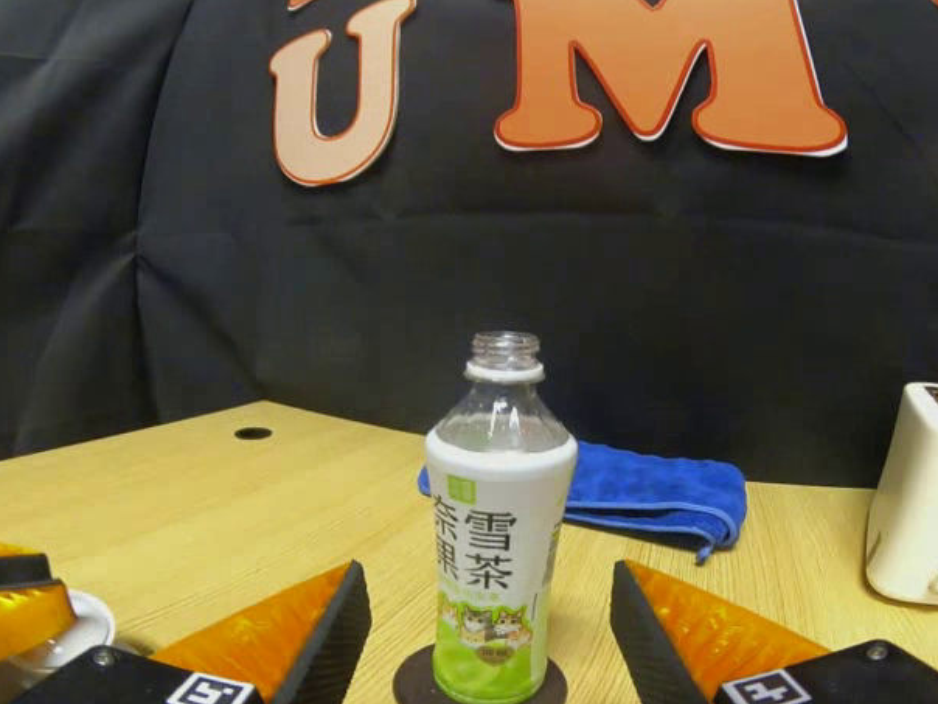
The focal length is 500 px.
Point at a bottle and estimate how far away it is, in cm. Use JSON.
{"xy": [497, 443], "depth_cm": 15.1}
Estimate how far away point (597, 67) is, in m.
0.383
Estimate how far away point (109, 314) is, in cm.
72.6
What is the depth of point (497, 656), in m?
0.168
